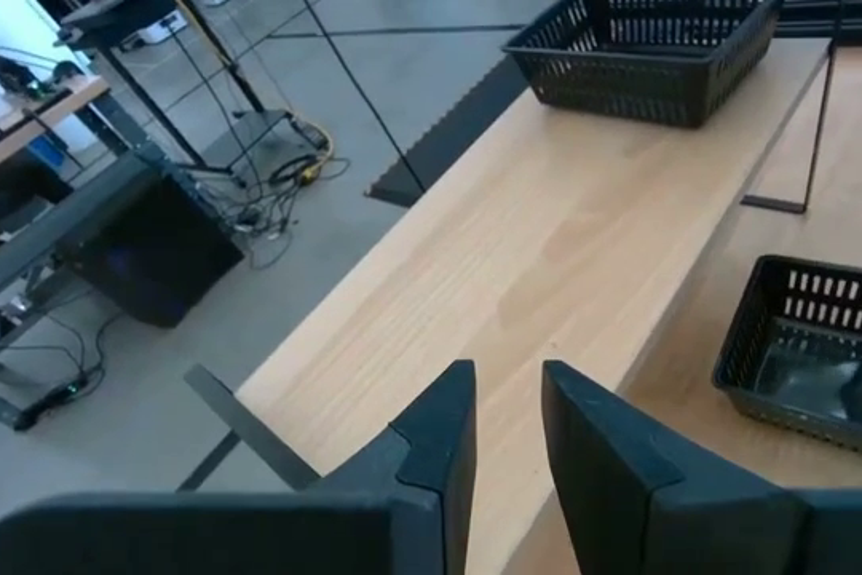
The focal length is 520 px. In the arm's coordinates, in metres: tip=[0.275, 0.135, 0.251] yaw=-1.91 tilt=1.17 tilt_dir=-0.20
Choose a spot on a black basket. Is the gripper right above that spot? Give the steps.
Black basket: pixel (843, 361)
Spot straight below the gripper: (592, 561)
Gap right in the picture ≈ 0.175 m
Gap up in the picture ≈ 0.149 m
Picture right, in the arm's axes = (cos(yaw), sin(yaw)) = (cos(-1.91), sin(-1.91)) = (-0.333, -0.943)
Picture up, in the arm's axes = (-sin(yaw), cos(yaw)) = (0.943, -0.333)
Move = gap right · picture right + gap up · picture up = 0.175 · (-0.333, -0.943) + 0.149 · (0.943, -0.333) = (0.082, -0.215) m
New position = tip + move = (0.275, 0.135) + (0.082, -0.215) = (0.357, -0.080) m
Length of the move = √(0.082² + (-0.215)²) = 0.230 m
Lined up (within 0.02 m)? 0.230 ≥ 0.02, so no
